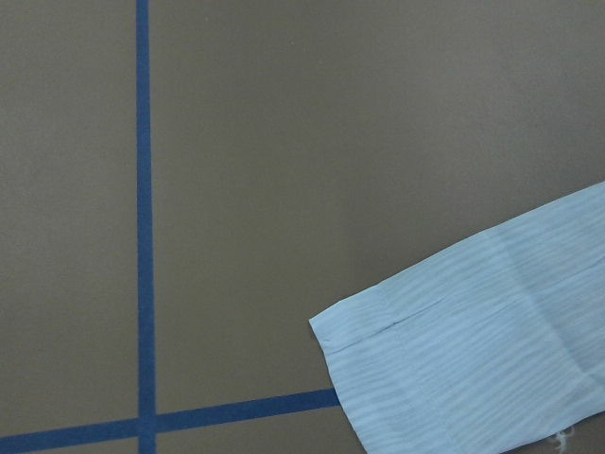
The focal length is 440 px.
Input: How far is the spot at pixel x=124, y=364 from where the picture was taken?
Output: 26.4 centimeters
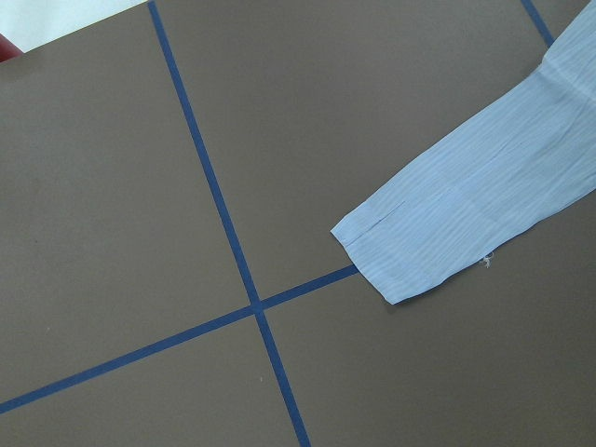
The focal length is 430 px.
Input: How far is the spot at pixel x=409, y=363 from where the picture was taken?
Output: 42.6 centimeters
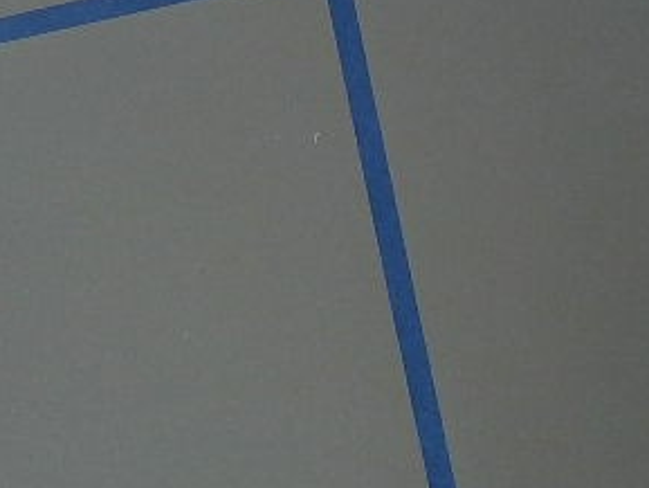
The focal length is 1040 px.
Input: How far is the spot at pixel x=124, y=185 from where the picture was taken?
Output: 41.1 centimeters
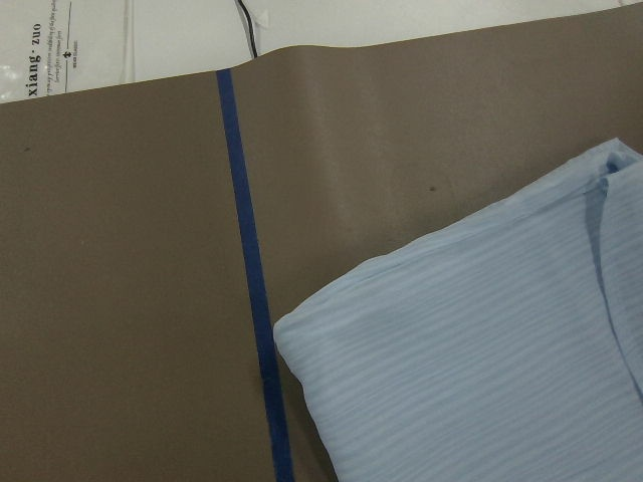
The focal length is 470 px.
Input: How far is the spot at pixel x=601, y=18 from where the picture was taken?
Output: 34.5 centimeters
